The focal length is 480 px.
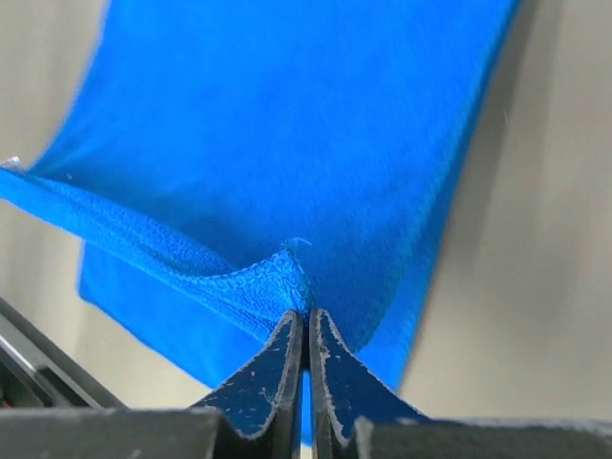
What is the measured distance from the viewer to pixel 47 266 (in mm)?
439

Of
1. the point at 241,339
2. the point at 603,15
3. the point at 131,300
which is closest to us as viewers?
the point at 603,15

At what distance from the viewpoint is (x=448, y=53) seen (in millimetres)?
208

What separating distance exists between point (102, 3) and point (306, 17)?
8.25 inches

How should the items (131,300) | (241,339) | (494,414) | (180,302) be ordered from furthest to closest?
1. (131,300)
2. (180,302)
3. (241,339)
4. (494,414)

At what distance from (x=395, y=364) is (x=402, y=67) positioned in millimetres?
137

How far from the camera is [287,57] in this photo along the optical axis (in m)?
0.26

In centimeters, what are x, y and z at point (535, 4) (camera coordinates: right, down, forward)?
(9.0, -8.9, 19.1)

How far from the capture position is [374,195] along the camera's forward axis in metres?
0.22

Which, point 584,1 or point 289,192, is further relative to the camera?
point 289,192

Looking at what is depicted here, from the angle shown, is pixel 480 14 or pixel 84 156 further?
pixel 84 156

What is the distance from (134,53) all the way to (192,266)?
7.92 inches

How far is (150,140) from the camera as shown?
1.038ft

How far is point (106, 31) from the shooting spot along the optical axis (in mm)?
362

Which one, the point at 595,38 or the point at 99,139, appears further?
the point at 99,139

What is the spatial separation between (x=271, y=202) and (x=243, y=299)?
87 mm

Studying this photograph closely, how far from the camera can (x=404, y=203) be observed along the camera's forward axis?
212 mm

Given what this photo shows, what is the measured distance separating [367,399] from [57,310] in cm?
42.2

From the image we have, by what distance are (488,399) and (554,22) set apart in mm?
155

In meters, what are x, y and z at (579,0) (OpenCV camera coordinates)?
(0.103, -0.086, 0.181)

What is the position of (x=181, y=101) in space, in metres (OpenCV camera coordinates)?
(-0.077, -0.079, 0.305)

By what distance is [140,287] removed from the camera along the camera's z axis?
34.5cm

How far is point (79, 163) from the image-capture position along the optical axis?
0.33 meters
